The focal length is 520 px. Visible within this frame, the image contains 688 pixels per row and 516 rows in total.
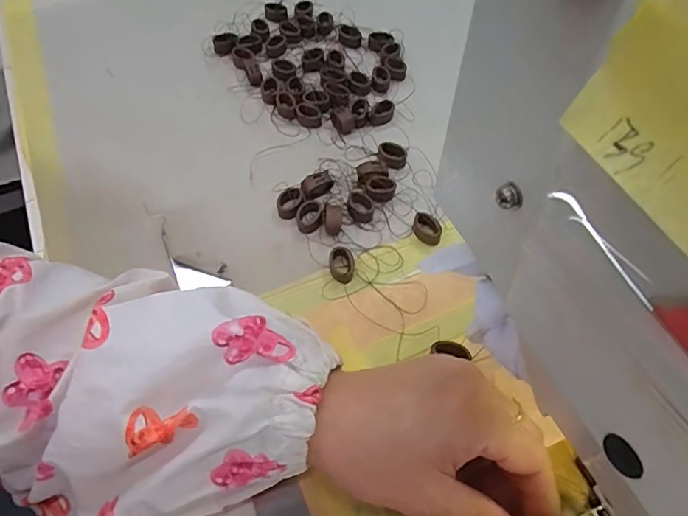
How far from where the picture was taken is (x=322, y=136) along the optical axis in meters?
0.379

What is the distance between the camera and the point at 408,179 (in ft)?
1.160

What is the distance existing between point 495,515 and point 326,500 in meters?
0.076

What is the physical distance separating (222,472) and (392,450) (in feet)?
0.226

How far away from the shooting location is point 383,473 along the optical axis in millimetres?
211

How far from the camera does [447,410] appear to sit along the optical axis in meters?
0.208

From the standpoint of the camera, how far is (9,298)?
22.5 centimetres

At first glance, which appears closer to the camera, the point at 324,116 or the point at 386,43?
the point at 324,116

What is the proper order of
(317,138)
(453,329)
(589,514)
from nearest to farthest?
(589,514), (453,329), (317,138)

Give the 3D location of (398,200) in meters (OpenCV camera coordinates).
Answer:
(0.036, -0.038, 0.341)

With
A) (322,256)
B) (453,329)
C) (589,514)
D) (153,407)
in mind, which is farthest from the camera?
(322,256)

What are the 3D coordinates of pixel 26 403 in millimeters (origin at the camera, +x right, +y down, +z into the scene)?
(-135, 62, 219)

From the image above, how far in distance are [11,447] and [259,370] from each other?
112 mm

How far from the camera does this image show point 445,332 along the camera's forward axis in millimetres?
284

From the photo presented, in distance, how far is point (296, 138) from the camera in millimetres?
380

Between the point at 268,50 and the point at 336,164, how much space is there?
0.482ft

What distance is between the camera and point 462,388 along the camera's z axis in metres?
0.213

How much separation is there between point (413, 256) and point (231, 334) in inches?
5.81

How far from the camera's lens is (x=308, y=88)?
406 millimetres

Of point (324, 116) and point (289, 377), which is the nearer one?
point (289, 377)

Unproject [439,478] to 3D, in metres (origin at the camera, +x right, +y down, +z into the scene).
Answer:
(0.040, 0.091, 0.213)

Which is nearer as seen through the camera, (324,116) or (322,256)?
(322,256)
